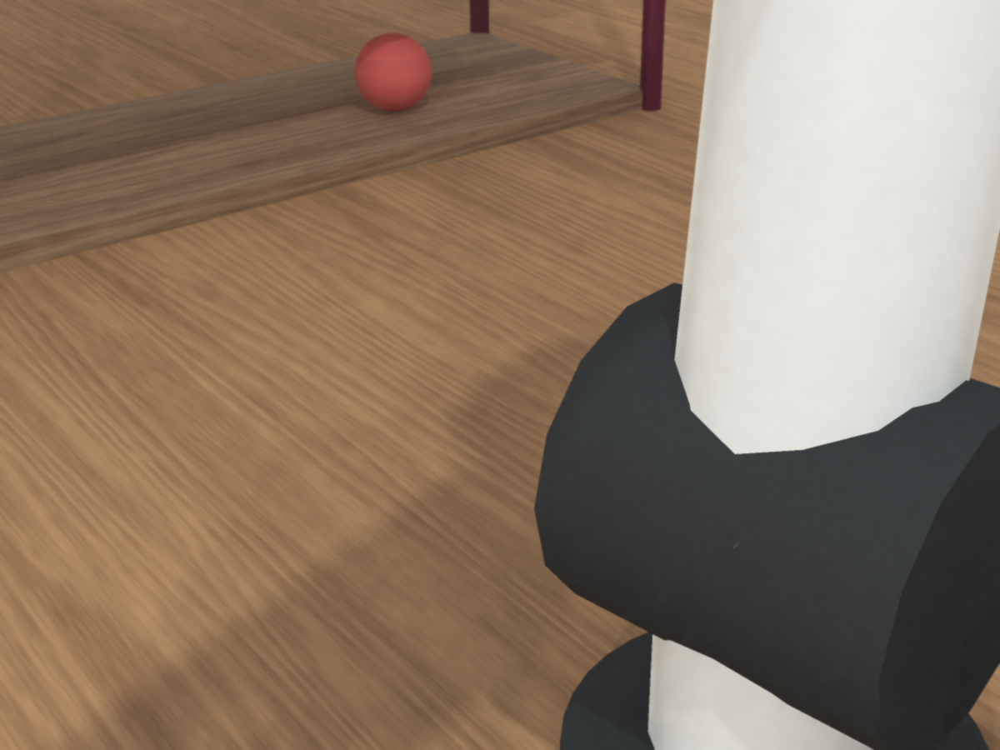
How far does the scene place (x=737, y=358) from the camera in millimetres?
362

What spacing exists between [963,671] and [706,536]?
84mm

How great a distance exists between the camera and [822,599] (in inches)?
13.81

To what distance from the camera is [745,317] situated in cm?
35.6

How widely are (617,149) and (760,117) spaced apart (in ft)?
2.338

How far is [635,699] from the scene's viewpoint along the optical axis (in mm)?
464

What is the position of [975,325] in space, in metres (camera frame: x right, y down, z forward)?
(0.120, -0.012, 0.364)

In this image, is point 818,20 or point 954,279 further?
point 954,279

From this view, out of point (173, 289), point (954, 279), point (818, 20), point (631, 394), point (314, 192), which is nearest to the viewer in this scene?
point (818, 20)

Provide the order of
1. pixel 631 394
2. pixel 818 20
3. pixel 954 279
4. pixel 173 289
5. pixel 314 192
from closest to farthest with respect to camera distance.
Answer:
pixel 818 20 → pixel 954 279 → pixel 631 394 → pixel 173 289 → pixel 314 192

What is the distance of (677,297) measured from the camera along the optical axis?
417mm

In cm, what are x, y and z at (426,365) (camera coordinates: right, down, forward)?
(-3.8, -0.5, 74.7)

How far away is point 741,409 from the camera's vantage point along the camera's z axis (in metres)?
0.364

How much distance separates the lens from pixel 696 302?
0.373 meters

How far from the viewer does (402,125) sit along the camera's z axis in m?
1.049

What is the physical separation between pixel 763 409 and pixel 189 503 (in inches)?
13.47

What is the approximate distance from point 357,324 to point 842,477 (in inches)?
18.53

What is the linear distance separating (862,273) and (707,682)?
0.424ft

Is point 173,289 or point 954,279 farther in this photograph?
point 173,289

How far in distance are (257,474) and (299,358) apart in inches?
4.52

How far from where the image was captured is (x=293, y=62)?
1.254m

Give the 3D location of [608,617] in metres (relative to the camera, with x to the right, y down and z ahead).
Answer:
(0.042, 0.094, 0.558)

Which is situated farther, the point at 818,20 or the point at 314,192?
the point at 314,192
